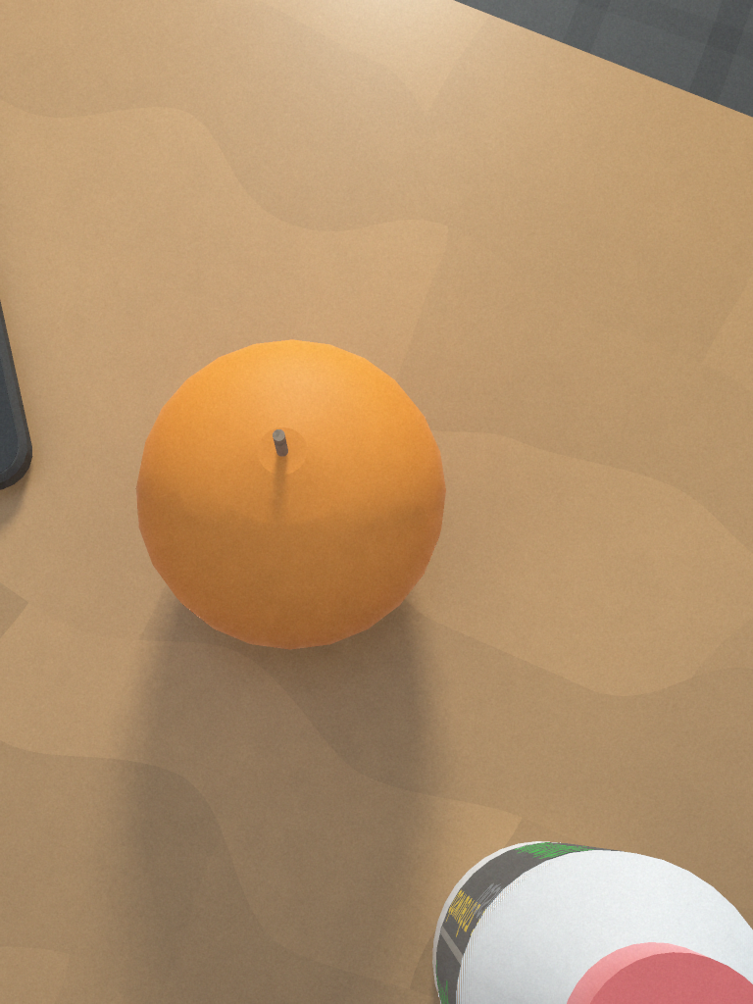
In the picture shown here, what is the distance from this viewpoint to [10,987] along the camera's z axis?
0.886 ft

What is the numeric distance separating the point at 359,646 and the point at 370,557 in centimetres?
5.7

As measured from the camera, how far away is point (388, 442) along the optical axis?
0.244m

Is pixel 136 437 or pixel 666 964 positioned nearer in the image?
pixel 666 964

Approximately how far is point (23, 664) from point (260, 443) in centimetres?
10.1

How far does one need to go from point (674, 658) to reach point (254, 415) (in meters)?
0.130

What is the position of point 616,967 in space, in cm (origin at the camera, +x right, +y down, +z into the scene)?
(3.4, 6.6, 16.0)

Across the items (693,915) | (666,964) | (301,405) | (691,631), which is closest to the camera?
(666,964)

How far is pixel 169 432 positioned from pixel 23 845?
4.43 inches

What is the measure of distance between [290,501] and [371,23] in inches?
7.17

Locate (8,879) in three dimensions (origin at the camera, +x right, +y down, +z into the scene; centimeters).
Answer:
(-9.0, 9.2, 27.7)

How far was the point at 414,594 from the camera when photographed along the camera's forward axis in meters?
0.296

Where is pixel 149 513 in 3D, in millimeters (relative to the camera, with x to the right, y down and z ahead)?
(-50, 2, 249)

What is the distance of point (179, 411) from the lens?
249mm

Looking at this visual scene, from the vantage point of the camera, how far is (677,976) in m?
0.157

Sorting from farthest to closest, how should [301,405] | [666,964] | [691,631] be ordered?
[691,631] → [301,405] → [666,964]

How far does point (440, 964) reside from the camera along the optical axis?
0.244 metres

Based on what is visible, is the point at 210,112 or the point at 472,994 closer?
the point at 472,994

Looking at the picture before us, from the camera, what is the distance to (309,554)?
0.236 meters

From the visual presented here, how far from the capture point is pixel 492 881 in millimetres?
226

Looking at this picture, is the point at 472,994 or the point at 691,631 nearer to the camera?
the point at 472,994

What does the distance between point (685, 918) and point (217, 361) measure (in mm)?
152

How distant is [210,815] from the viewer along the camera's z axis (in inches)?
11.07
